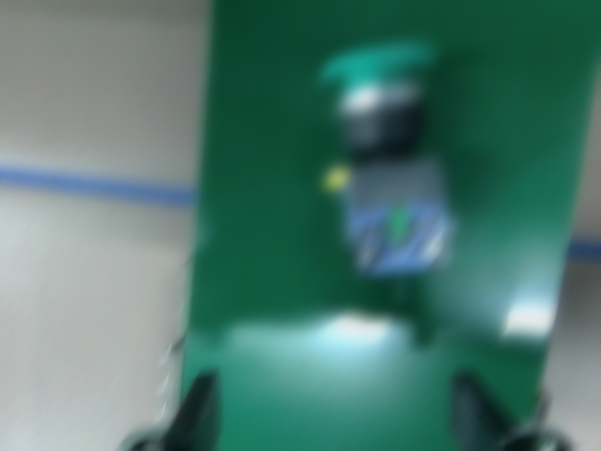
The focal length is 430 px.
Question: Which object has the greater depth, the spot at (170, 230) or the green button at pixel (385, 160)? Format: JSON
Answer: {"result": "spot at (170, 230)"}

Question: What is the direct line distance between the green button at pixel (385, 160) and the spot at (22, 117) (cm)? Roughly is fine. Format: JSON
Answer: {"result_cm": 21}

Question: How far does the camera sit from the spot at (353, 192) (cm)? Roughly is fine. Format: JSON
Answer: {"result_cm": 15}

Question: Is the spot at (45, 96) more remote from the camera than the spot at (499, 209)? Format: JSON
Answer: {"result": true}

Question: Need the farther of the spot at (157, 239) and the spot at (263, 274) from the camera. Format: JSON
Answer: {"result": "spot at (157, 239)"}

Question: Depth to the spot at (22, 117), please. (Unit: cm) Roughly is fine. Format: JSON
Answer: {"result_cm": 24}

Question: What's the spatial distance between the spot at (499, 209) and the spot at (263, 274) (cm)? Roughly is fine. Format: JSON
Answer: {"result_cm": 10}

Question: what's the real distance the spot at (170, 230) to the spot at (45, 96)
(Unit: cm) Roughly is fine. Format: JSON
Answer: {"result_cm": 10}

